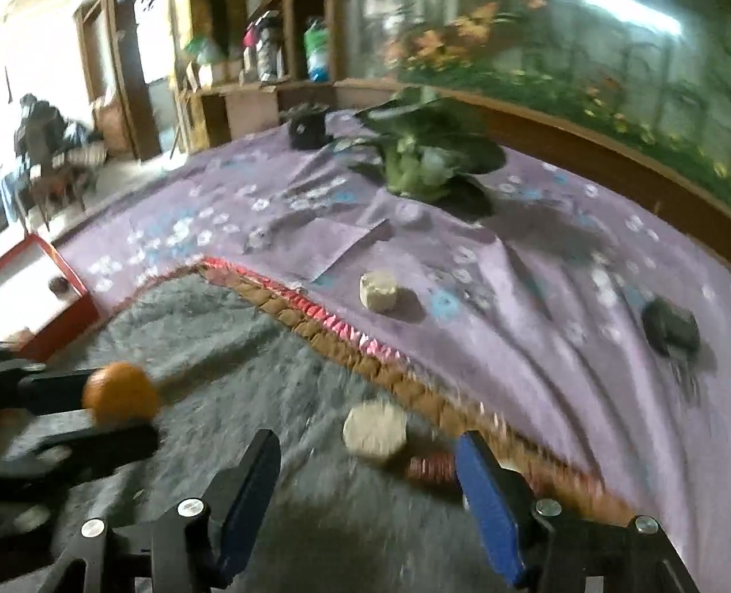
3D dist point x=637, y=407 to the red date at x=431, y=466 - 5.8 inches
front-most of the red date at x=431, y=466, point x=166, y=175 - the red date at x=431, y=466
est. distance point x=419, y=98 to the pale chunk at x=375, y=431 - 12.2 inches
Euclidean point x=459, y=544–point x=168, y=328 - 8.5 inches
depth of the pale chunk at x=375, y=431 - 5.6 inches
point x=241, y=338 ↔ point x=340, y=121 distance - 21.0 inches
more distant of point x=459, y=544 / point x=419, y=98 - point x=419, y=98
